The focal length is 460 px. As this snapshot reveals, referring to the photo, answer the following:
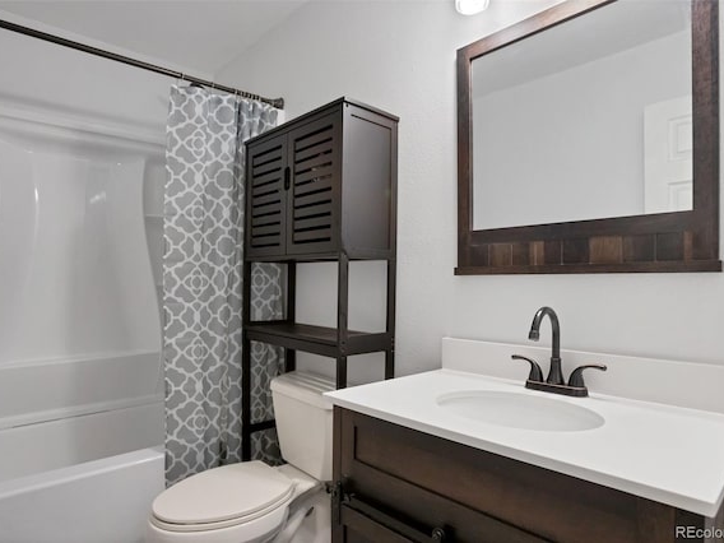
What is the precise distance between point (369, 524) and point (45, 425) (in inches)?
83.1

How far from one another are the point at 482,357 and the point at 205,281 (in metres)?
1.22

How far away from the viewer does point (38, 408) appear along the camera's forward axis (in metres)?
2.37

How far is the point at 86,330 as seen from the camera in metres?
2.62

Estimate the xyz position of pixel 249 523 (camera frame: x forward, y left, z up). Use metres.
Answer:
(1.40, 0.35, -0.77)

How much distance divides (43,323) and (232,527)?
1.83 metres

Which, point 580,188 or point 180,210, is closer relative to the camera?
point 580,188

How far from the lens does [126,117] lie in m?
2.74

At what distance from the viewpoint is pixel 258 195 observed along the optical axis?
2022 mm

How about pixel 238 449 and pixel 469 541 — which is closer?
pixel 469 541

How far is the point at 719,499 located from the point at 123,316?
2.87m

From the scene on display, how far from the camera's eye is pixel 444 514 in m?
0.96

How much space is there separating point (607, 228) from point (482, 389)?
0.54 meters

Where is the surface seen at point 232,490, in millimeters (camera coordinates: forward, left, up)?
(1542, 439, -740)

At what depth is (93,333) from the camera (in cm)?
265

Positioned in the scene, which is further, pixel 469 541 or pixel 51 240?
pixel 51 240

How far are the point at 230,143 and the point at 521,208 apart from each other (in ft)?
4.38

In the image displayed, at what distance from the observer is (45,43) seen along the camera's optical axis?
8.12 ft

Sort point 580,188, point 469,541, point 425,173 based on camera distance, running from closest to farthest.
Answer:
point 469,541 < point 580,188 < point 425,173

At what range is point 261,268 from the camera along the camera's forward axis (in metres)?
2.20

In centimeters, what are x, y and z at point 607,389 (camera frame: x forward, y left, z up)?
(120, -63, -30)

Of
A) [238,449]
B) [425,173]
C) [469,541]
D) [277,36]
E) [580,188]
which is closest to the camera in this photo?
[469,541]

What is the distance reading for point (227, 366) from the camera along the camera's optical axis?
6.72 feet
